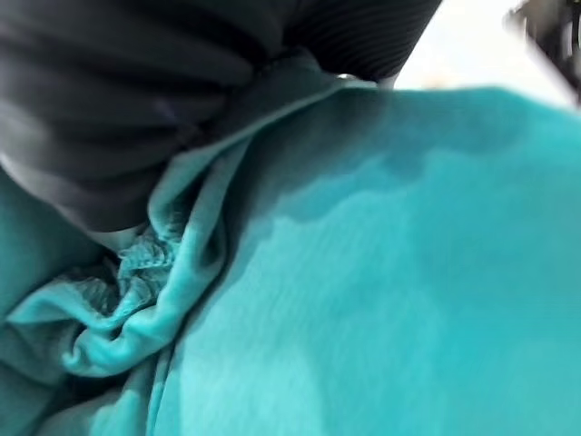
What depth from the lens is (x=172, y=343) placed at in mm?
72

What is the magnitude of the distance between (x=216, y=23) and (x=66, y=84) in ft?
0.078

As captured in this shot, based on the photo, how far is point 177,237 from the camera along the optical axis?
0.065m

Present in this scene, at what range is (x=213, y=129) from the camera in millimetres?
60

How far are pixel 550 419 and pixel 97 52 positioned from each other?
0.092 metres

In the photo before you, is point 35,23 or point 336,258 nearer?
point 35,23

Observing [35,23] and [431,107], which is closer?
[35,23]

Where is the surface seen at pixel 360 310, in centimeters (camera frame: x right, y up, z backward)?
(1.8, -1.6, -6.0)

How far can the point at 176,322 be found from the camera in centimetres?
6.9

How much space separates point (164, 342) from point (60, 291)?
29 millimetres

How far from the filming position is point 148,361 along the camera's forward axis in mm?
76

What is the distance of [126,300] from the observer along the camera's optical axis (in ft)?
0.237

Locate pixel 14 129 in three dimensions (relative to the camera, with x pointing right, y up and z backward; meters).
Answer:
(-0.044, 0.017, -0.048)

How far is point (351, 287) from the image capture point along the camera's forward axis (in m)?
0.061

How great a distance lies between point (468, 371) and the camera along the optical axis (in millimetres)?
51

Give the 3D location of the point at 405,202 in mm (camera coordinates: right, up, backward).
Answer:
(27, 6, -61)

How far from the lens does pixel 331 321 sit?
6.1 centimetres
